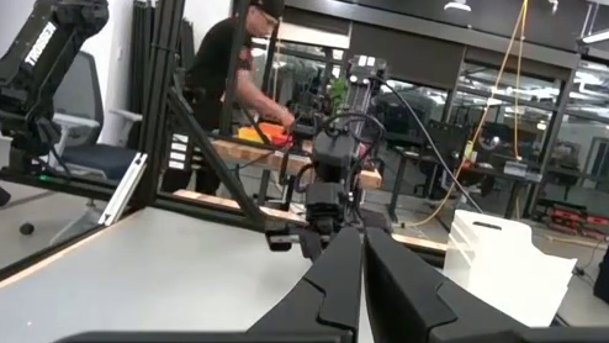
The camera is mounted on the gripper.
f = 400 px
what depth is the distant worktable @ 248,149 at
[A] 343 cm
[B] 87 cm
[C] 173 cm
C
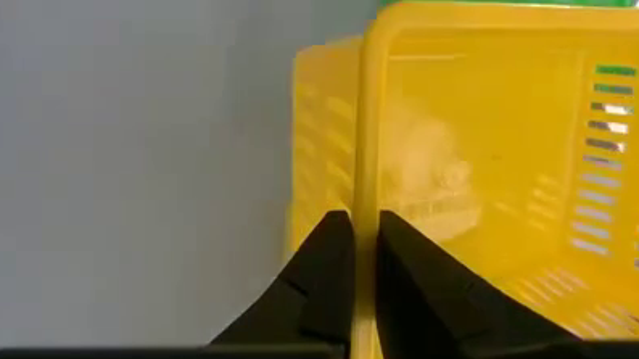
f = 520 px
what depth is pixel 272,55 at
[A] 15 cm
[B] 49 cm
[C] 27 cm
C
